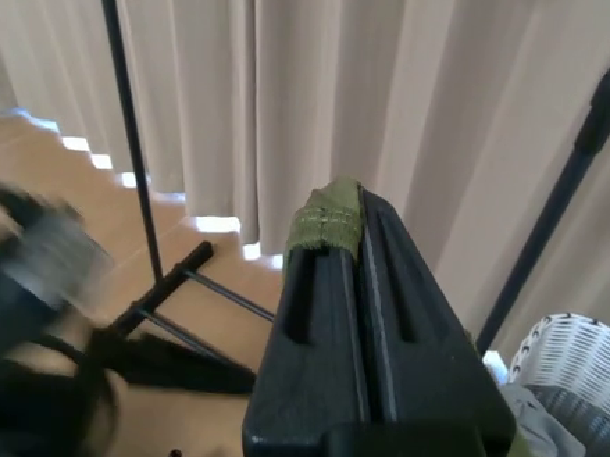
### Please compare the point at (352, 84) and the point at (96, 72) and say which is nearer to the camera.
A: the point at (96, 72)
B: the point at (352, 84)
B

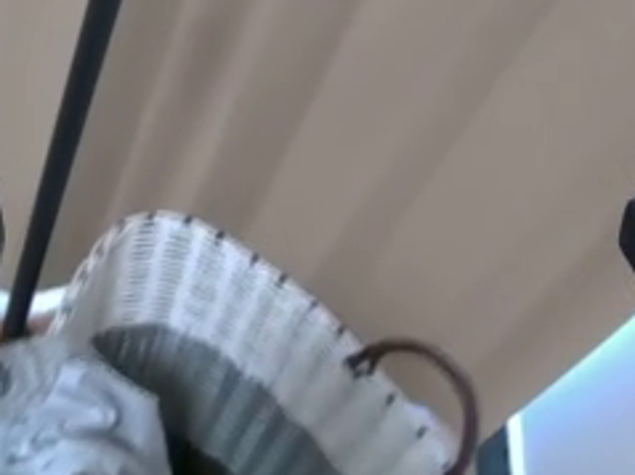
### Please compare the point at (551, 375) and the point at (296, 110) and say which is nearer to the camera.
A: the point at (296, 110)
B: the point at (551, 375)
A

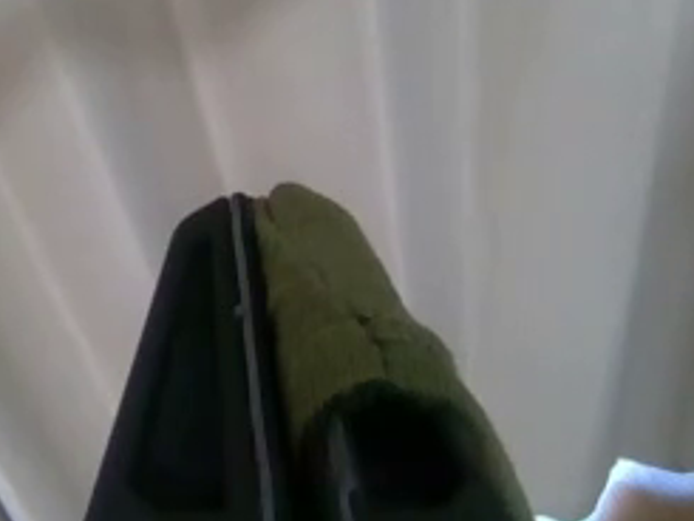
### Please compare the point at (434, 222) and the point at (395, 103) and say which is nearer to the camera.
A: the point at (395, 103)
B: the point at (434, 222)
A

